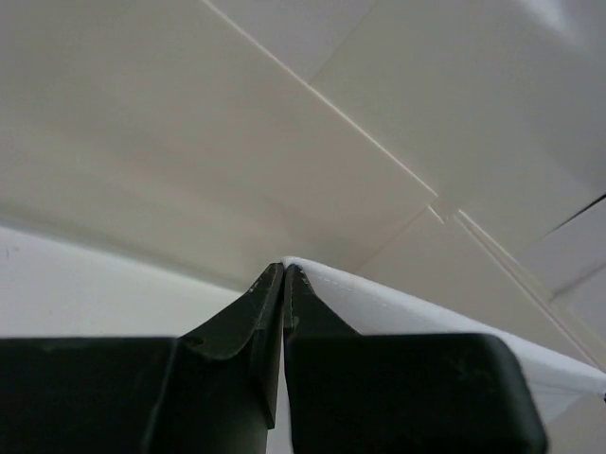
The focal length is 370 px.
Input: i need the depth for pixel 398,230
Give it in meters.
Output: 1.076 m
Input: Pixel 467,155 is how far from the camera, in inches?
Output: 34.6 in
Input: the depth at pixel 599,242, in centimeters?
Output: 90.3 cm
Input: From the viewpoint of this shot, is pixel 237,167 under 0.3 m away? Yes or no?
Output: No
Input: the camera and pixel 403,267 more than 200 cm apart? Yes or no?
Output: No
